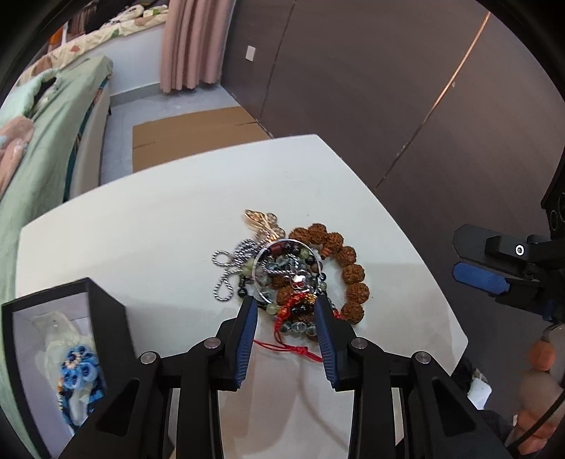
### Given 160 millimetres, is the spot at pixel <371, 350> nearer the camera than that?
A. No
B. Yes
B

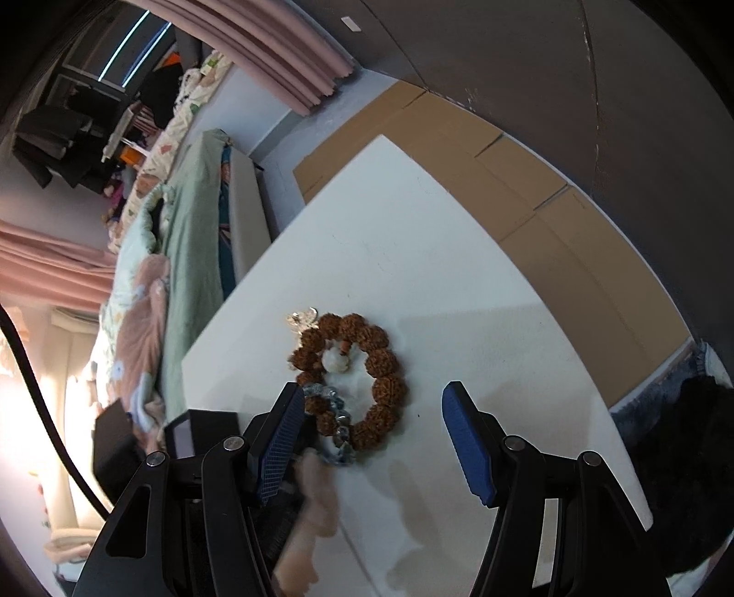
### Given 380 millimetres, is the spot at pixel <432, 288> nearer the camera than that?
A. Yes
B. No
A

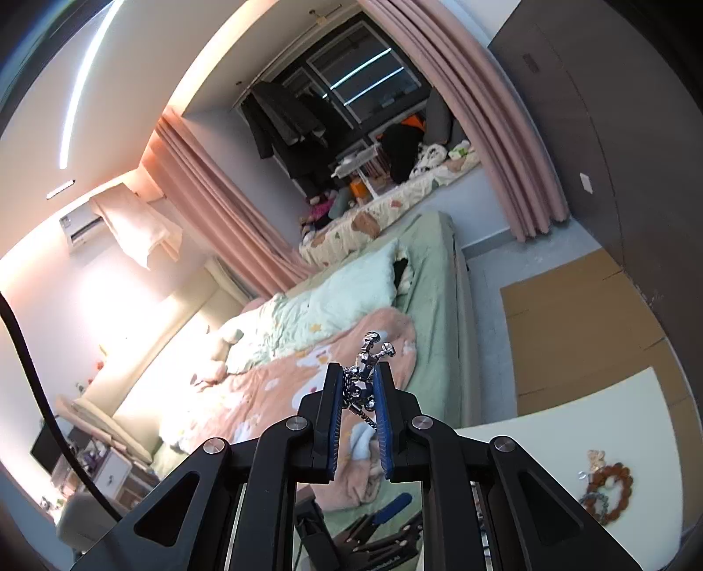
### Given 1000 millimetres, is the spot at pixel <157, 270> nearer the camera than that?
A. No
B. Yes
A

